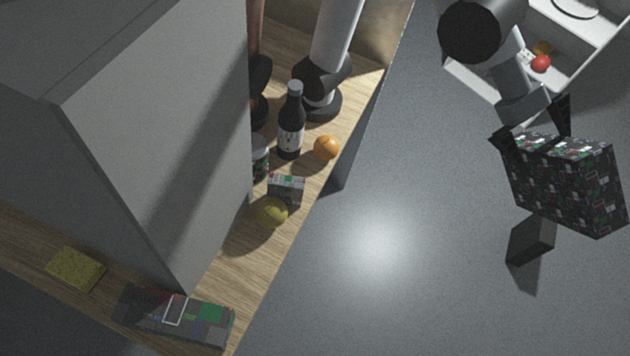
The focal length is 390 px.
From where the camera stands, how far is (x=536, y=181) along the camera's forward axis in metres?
0.72

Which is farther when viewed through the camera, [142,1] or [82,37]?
[142,1]

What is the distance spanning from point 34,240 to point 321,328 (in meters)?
1.02

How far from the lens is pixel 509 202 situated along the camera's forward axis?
188.0cm

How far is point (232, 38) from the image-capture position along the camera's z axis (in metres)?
0.46

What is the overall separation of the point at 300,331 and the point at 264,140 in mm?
922

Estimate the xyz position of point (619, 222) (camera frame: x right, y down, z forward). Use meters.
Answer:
(0.502, 0.074, 0.638)

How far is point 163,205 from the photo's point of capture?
48.6 cm

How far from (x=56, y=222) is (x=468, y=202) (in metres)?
1.66

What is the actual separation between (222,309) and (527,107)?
629 millimetres

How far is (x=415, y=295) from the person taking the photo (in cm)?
159.3

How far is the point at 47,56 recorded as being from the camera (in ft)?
0.97

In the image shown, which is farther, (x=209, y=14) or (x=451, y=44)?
(x=451, y=44)

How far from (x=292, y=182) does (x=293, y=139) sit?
0.11 meters

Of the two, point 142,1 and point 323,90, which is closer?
point 142,1

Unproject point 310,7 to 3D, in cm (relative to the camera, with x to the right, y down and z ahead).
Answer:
(-1.4, -48.8, 110.8)

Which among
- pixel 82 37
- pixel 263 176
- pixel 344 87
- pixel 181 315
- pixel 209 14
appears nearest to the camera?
pixel 82 37

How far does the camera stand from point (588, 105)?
7.536 feet

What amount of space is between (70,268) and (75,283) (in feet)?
0.10

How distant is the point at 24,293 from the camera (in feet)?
4.67

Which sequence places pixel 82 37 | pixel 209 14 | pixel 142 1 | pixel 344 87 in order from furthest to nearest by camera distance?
pixel 344 87 → pixel 209 14 → pixel 142 1 → pixel 82 37

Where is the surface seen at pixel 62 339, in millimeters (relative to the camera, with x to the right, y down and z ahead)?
(-890, 569, 1364)

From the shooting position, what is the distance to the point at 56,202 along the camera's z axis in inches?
21.81
